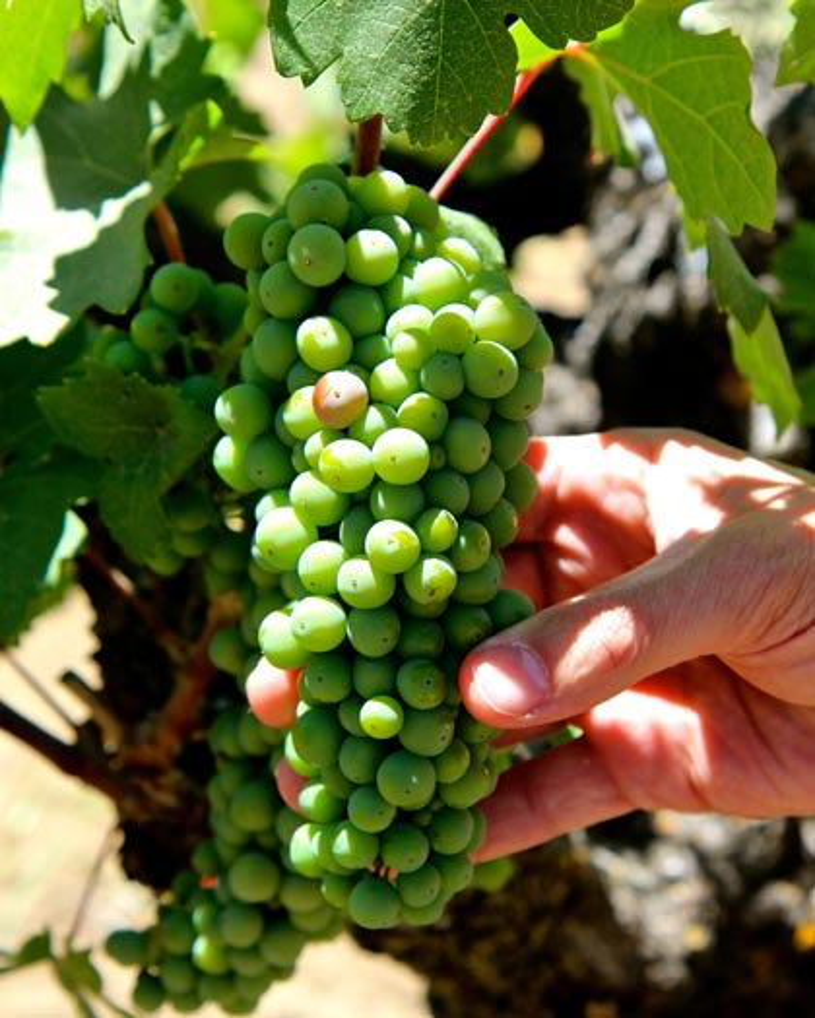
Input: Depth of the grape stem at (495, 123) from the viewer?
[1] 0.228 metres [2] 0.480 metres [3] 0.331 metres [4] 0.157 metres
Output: 2
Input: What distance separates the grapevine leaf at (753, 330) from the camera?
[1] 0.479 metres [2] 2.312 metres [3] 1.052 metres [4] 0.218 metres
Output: 1
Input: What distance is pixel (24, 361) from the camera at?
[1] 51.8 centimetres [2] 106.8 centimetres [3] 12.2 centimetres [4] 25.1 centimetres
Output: 1
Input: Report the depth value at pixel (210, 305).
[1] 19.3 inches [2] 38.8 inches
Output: 1
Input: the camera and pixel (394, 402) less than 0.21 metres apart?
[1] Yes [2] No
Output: 2
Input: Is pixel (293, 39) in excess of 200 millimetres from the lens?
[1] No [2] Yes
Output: 2
